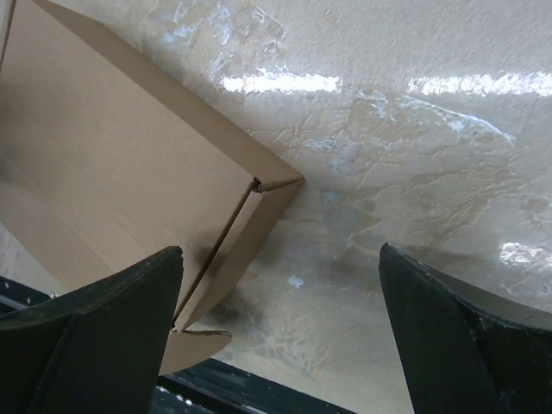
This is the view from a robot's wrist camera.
Q: Is the box seen at (122, 167) further left than the gripper is?
A: Yes
Q: Tell me whether the jaws would still fall short of the box seen at (122, 167) once pushed 3 cm along their axis.
A: Yes
